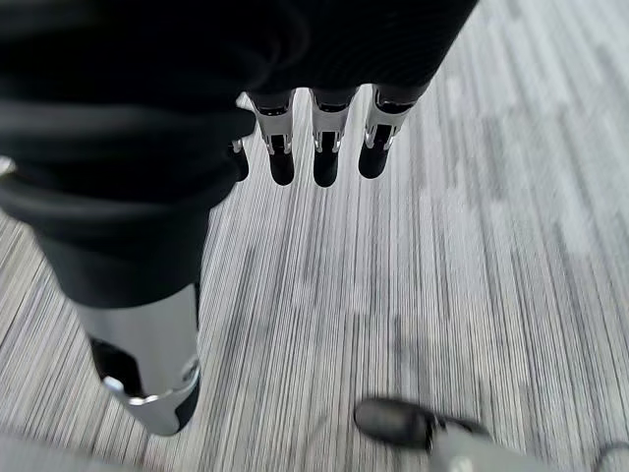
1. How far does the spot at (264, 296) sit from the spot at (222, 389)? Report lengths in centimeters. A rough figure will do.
17 cm
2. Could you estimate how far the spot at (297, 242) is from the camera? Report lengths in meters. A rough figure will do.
0.60 m
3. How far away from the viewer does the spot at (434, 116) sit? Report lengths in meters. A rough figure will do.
0.67 m
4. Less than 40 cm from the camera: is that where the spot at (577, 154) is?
nope
